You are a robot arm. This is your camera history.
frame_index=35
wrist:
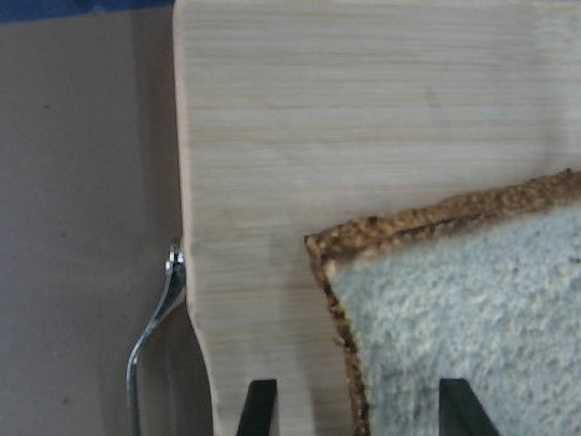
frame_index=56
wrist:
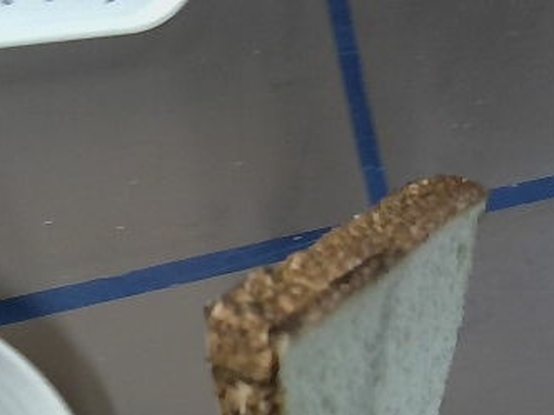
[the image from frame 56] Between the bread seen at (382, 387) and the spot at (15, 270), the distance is 17 centimetres.
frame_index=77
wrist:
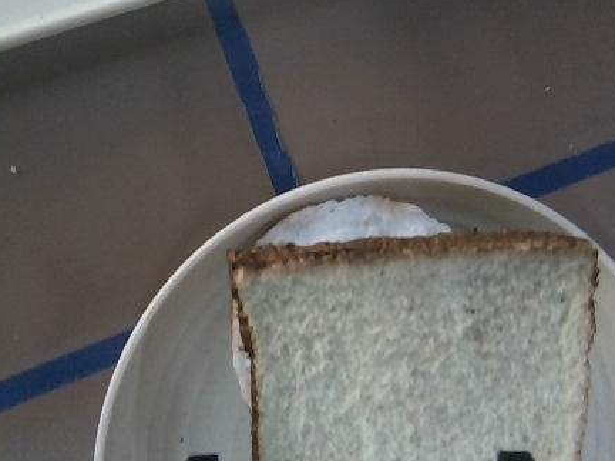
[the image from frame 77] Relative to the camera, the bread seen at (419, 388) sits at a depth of 19 centimetres.
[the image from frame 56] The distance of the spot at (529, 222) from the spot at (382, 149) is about 8 centimetres.
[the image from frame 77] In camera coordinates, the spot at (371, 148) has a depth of 24 centimetres.
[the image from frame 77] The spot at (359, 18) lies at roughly 24 centimetres from the camera.
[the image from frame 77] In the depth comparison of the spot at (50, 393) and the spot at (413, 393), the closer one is the spot at (413, 393).
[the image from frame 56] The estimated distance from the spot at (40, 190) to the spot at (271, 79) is 11 centimetres.
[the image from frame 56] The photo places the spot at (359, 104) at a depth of 34 centimetres.
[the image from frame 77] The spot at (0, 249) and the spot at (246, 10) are 12 centimetres apart.
